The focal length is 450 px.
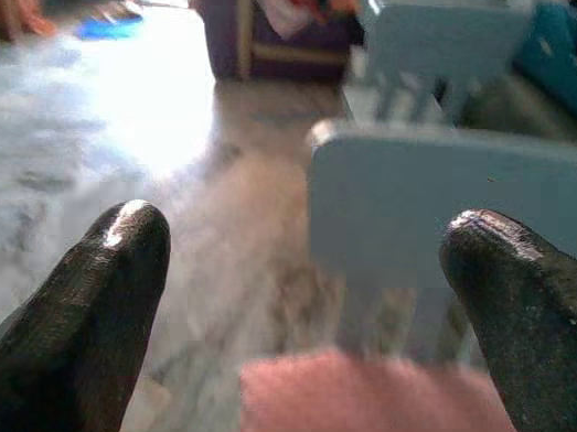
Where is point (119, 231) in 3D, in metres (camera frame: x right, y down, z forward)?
(-0.032, 0.003, 0.084)

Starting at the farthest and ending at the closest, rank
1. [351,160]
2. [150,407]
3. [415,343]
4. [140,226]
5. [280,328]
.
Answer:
1. [280,328]
2. [150,407]
3. [415,343]
4. [351,160]
5. [140,226]

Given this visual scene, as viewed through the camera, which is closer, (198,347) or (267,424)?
(267,424)

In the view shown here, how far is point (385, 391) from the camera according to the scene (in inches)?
21.88

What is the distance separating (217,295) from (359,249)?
0.64 metres

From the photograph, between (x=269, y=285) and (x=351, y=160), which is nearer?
(x=351, y=160)

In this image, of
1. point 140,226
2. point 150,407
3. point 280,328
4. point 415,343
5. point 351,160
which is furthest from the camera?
point 280,328

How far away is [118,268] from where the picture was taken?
0.07 m

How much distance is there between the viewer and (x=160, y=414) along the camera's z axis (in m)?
0.89

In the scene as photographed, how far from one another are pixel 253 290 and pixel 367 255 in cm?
63.2

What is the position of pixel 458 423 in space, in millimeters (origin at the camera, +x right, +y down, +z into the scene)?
(197, 241, 528)

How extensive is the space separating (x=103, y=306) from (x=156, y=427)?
92.1cm

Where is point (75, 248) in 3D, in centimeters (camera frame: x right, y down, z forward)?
(-3.8, 0.6, 7.9)

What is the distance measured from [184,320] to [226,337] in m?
0.11

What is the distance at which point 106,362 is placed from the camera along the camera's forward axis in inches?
2.72

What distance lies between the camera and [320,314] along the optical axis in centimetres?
110.0

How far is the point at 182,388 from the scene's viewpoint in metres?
0.93

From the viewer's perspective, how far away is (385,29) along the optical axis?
1005mm

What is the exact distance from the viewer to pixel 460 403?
552mm

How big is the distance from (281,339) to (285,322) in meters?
0.05

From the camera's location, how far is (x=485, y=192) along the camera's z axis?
506mm

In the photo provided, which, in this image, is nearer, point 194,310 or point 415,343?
point 415,343

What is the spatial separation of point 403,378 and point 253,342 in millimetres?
506
